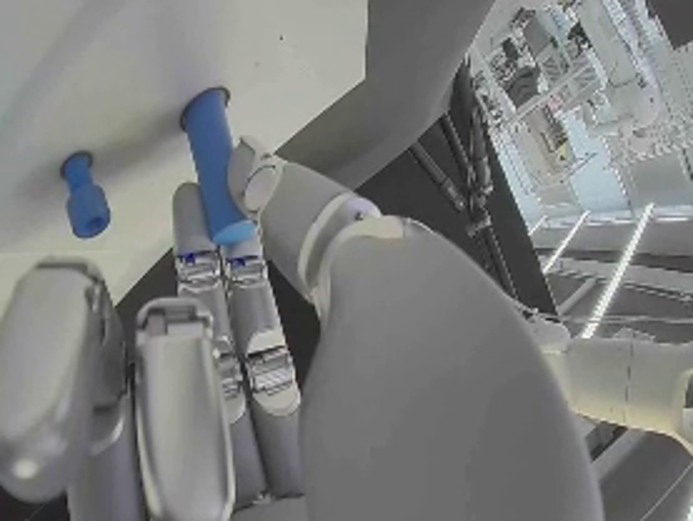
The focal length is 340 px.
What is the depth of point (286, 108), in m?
0.177
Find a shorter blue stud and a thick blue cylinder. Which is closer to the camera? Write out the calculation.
Shorter blue stud: at (88, 206), depth ≈ 8.7 cm
Thick blue cylinder: at (203, 118), depth ≈ 11.0 cm
Depths: 8.7 < 11.0
Closer: shorter blue stud
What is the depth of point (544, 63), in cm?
277.4
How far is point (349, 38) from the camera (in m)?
0.155
